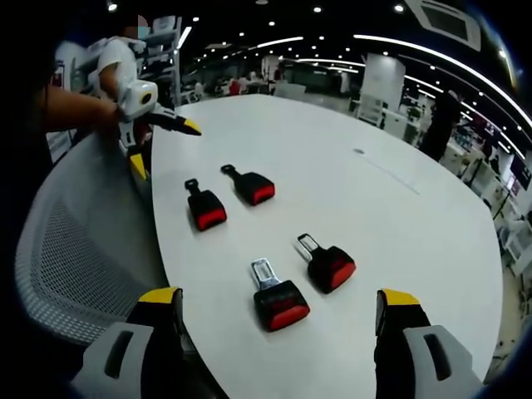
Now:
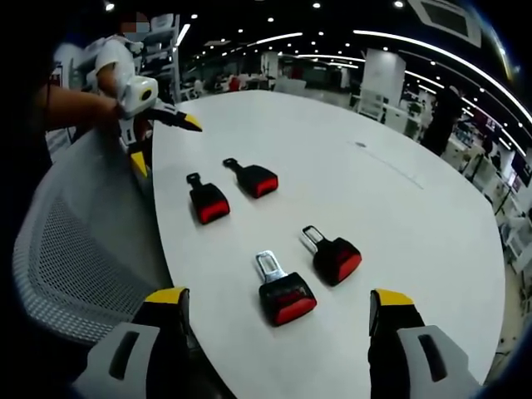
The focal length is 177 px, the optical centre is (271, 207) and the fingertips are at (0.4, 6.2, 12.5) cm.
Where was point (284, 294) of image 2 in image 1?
[278, 301]
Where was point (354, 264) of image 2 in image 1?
[348, 272]
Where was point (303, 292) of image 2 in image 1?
[297, 299]
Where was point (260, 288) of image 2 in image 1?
[255, 295]
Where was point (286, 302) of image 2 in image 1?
[280, 308]
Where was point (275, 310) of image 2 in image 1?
[269, 316]
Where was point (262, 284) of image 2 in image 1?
[257, 291]
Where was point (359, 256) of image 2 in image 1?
[353, 264]
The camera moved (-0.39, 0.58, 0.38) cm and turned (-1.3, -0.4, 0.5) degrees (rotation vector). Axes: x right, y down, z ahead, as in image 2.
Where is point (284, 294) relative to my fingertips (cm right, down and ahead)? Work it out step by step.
In image 1: (278, 301)
Lens distortion: small
With the camera's turn undone = (278, 301) rotated by (1.3, 0.4, -0.5) degrees = (280, 296)
Parallax in x = 280 - 284 = -4 px, too small to triangulate
Depth by eye ≈ 16.4 cm
Right of the camera ≈ 1.3 cm
Down from the camera ≈ 8.9 cm
From the fingertips = (right, down, depth) - fingertips = (1.3, 8.9, 16.4) - (0.4, 6.2, 12.5) = (0.9, 2.7, 3.9) cm
Between the fingers? no
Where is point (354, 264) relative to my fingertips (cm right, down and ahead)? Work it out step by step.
In image 1: (348, 272)
Lens distortion: too large to triangulate
Depth by eye ≈ 19.5 cm
Right of the camera ≈ 10.3 cm
Down from the camera ≈ 7.2 cm
From the fingertips = (right, down, depth) - fingertips = (10.3, 7.2, 19.5) - (0.4, 6.2, 12.5) = (9.9, 1.0, 7.0) cm
Between the fingers? no
